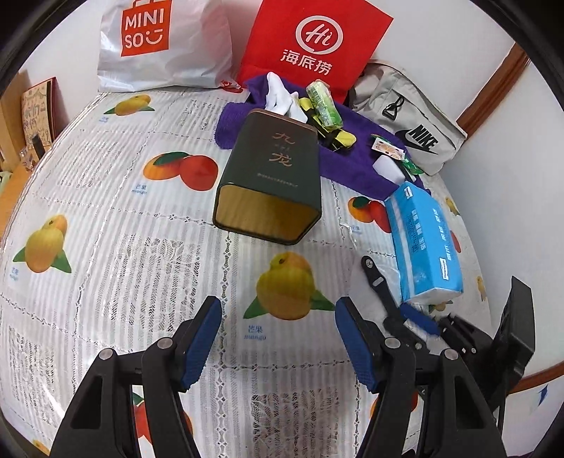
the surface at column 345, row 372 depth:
6.5 inches.
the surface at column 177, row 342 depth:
2.9 inches.
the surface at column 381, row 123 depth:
15.0 inches.
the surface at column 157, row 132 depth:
8.5 inches.
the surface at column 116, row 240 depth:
5.9 inches.
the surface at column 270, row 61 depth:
11.4 inches.
